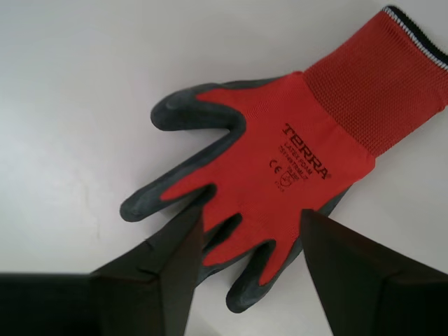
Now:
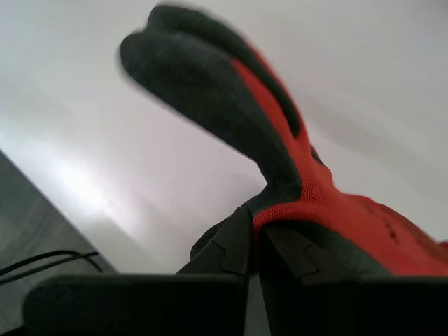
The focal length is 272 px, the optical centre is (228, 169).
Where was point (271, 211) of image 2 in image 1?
on the gripper
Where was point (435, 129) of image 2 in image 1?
out of view
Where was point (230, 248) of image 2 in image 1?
on the gripper
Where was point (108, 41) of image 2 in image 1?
out of view
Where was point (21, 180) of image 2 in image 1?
out of view
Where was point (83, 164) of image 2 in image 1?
out of view
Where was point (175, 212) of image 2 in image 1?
out of view
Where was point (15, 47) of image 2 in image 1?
out of view
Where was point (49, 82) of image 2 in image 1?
out of view
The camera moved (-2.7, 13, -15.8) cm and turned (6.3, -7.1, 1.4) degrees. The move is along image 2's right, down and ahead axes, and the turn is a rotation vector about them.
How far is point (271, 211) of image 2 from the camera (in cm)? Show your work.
Same point in image 1: it moves with the camera, so can't triangulate
Depth: about 9.1 cm
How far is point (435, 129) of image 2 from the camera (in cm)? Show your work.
Same point in image 1: out of view, so can't triangulate
Depth: about 30.1 cm
